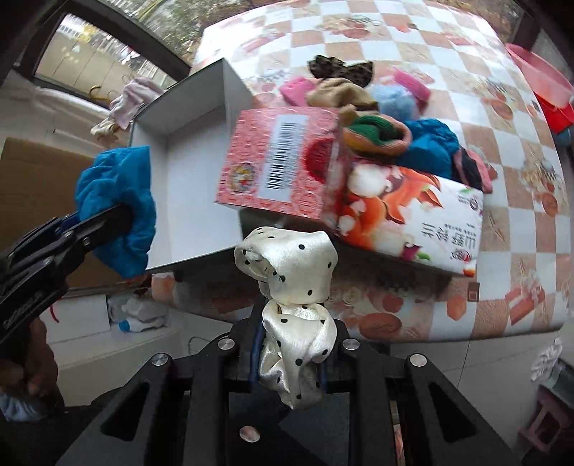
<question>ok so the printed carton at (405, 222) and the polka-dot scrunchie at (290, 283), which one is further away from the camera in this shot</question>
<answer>The printed carton.</answer>
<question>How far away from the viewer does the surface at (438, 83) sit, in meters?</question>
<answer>0.217 m.</answer>
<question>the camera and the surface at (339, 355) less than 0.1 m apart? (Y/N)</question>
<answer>Y.</answer>
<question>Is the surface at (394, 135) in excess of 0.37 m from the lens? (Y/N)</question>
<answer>N.</answer>
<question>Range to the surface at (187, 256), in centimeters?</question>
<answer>33.4 cm.</answer>
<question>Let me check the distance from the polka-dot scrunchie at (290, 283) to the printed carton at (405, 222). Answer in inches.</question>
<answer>5.7 in.</answer>
